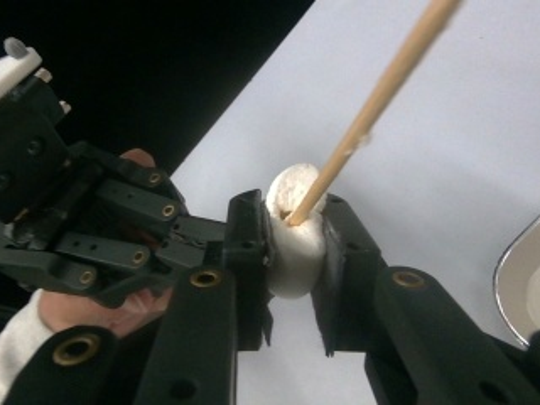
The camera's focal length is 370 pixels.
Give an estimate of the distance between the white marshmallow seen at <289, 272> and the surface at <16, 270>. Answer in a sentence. It comes to 12.5 centimeters.
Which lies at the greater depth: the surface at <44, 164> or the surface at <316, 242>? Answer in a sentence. The farther one is the surface at <44, 164>.
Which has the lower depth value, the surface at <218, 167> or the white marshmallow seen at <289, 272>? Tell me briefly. Closer: the white marshmallow seen at <289, 272>
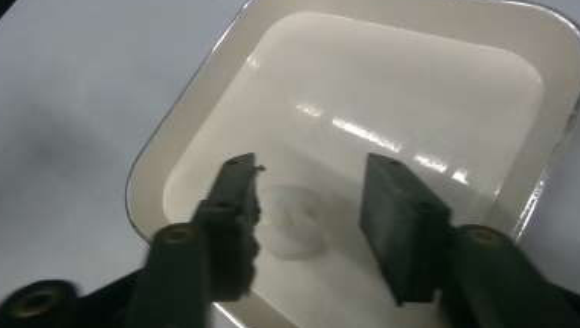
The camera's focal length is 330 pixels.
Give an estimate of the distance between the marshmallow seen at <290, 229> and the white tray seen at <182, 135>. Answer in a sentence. It comes to 7.8 centimeters.
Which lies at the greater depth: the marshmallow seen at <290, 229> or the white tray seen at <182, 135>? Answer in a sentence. The farther one is the white tray.
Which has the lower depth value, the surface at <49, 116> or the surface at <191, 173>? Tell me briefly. Closer: the surface at <191, 173>
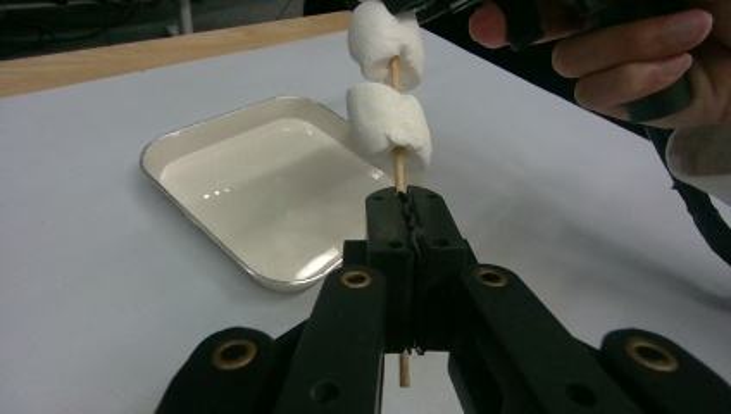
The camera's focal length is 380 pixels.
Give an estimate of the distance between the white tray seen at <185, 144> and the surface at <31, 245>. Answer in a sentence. It comes to 10.5 centimeters.
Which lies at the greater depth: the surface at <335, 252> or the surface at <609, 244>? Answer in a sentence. The farther one is the surface at <609, 244>.
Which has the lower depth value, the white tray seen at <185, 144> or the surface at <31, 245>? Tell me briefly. Closer: the surface at <31, 245>
